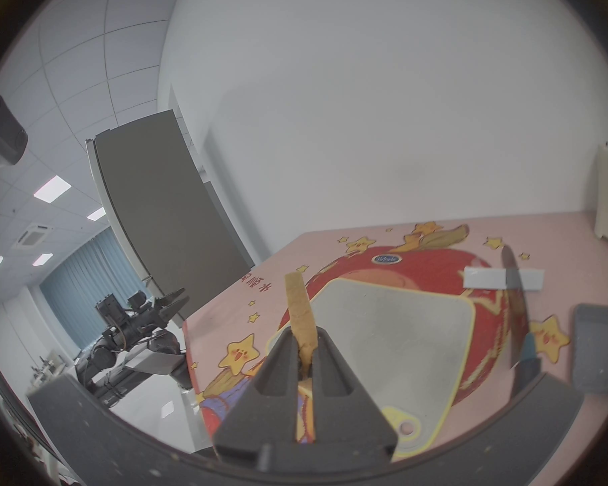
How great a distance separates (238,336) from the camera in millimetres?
313

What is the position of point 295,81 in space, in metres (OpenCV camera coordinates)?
(-0.027, -0.485, 0.401)

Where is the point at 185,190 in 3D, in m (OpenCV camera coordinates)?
(-0.589, -0.261, 0.743)

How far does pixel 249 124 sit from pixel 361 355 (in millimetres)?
836

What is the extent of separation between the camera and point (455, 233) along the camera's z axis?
0.947 ft

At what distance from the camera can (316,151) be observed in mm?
507

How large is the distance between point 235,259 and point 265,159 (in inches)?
21.29

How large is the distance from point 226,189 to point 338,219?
0.870 m

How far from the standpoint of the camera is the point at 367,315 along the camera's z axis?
0.766 ft

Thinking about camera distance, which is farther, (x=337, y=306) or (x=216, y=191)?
(x=216, y=191)

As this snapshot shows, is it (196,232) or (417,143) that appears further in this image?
(196,232)

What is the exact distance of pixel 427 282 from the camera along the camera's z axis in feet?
0.745

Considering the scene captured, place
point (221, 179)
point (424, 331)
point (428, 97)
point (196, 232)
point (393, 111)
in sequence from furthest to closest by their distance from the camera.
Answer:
1. point (221, 179)
2. point (196, 232)
3. point (393, 111)
4. point (428, 97)
5. point (424, 331)

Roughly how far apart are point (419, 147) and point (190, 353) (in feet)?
2.260

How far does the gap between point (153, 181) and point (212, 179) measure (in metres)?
0.580

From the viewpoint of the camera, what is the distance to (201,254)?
2.627 feet

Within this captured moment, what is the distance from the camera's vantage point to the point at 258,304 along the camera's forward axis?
39.3cm

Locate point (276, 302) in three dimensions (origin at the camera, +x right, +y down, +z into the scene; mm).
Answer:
(-60, 132, 370)

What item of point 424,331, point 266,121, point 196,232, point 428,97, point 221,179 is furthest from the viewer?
point 221,179

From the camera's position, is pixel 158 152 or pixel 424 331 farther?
pixel 158 152

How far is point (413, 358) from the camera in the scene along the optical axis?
146mm

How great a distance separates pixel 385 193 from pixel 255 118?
1.902ft

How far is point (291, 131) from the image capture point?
52.1 centimetres
